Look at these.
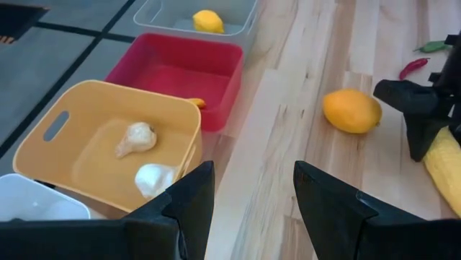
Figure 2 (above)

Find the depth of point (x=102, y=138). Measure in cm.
36.4
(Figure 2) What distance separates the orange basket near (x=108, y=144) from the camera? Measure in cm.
35.8
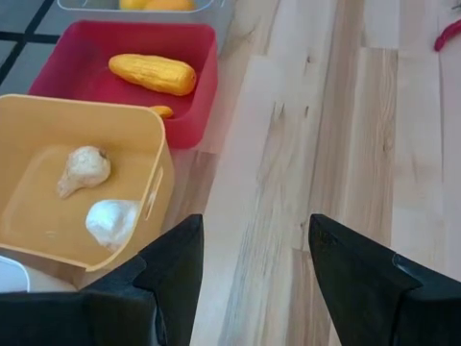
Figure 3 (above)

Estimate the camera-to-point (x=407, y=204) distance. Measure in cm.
29.1
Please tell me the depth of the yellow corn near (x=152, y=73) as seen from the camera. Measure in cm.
35.7
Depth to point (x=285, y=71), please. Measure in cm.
37.9
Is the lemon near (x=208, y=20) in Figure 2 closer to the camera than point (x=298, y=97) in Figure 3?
Nope.
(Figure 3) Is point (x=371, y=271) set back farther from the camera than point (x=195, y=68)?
Nope.
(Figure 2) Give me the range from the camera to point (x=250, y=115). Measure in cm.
36.6
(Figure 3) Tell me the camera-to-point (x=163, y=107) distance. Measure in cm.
35.6
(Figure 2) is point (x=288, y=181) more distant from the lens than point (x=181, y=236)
Yep.
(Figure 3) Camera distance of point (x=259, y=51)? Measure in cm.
39.9
